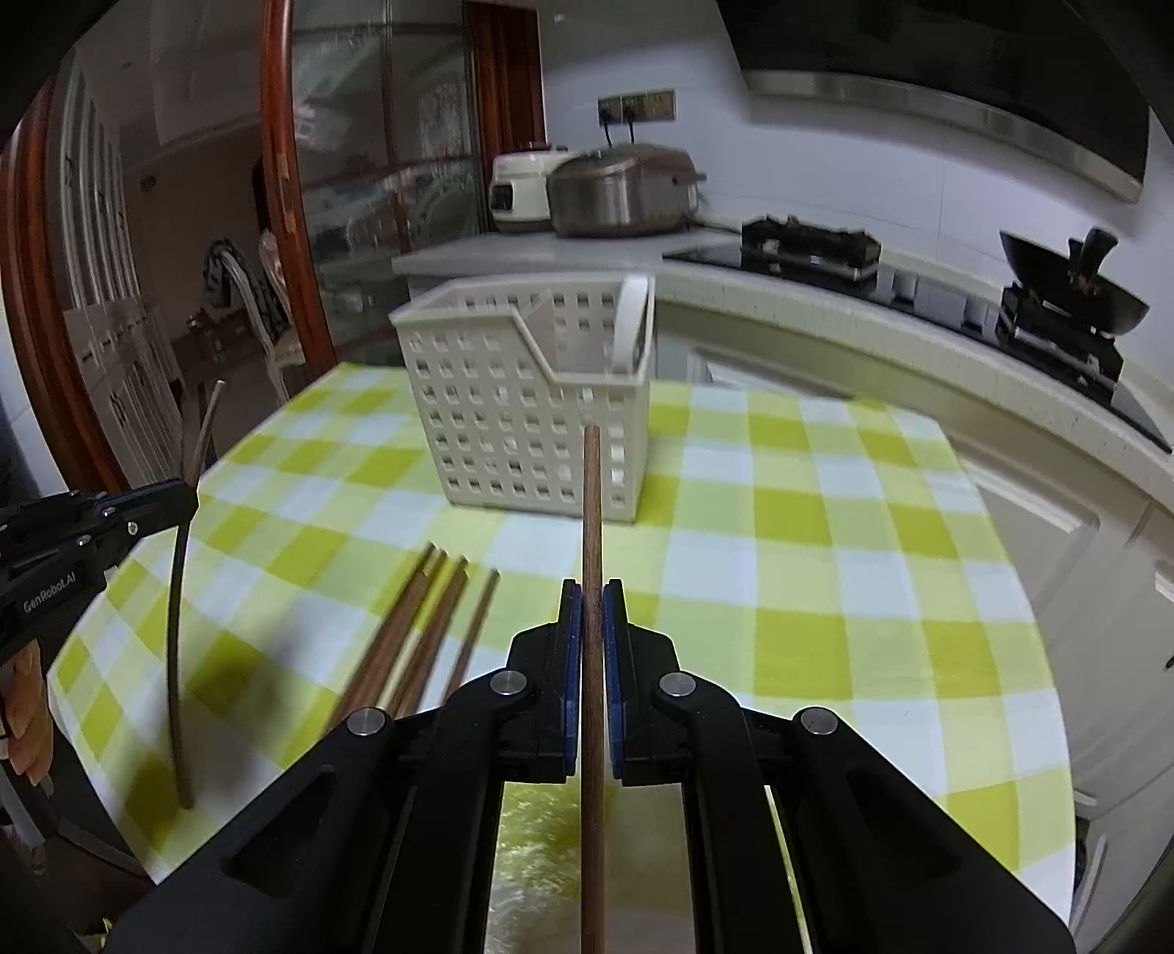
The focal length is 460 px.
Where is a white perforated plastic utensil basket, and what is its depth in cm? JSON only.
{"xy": [515, 359], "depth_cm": 24.3}
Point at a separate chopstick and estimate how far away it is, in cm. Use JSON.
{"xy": [491, 584], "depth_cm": 27.0}
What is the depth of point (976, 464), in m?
0.381
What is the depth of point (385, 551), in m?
0.297
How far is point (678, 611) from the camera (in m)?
0.249
